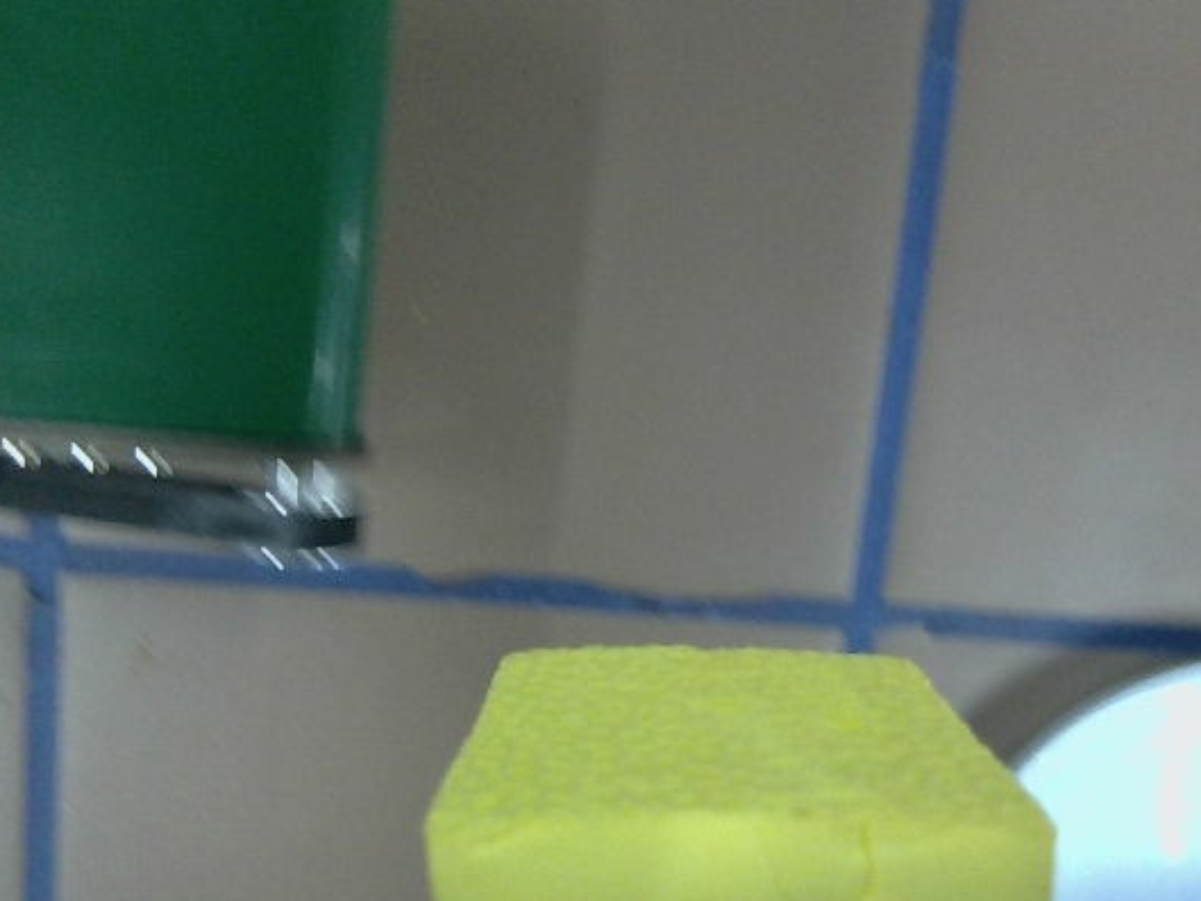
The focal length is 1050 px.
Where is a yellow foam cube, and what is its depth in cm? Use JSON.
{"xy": [702, 852], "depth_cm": 10.2}
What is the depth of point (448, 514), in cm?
30.6
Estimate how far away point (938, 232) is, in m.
0.303
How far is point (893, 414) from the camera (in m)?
0.313
